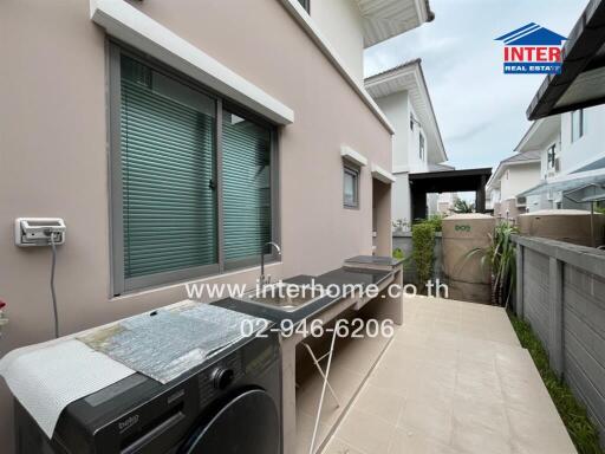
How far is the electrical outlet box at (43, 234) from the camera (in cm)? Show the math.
Edges: (14, 231), (66, 231)
Physical span: about 20.4 cm
Span in pixels = 66 - 14 = 52 px
Focal length: about 250 px
Distance = focal length * physical span / span in pixels = 250 * 20.4 / 52 = 98.1 cm
